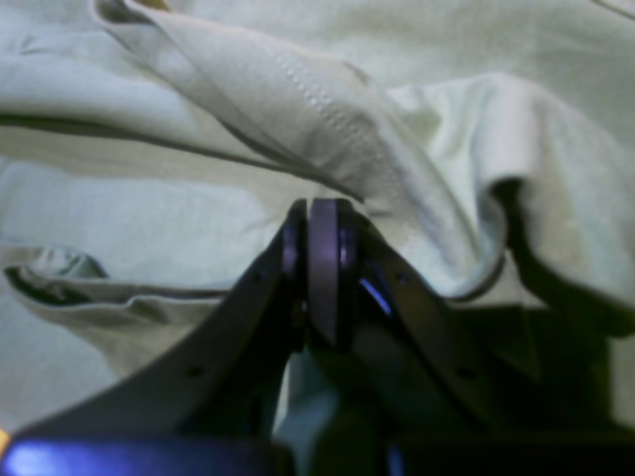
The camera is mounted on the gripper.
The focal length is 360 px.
The distance between the lens and the spot at pixel (135, 405) is 5 centimetres.
The range from the camera to the spot at pixel (361, 268) is 9 centimetres.
Of the spot at pixel (335, 240) and the spot at pixel (170, 367), the one nearer the lens is the spot at pixel (170, 367).
The distance between the lens and the spot at pixel (241, 351) is 6 centimetres.
The spot at pixel (135, 405) and the spot at pixel (335, 240) are 6 centimetres apart.
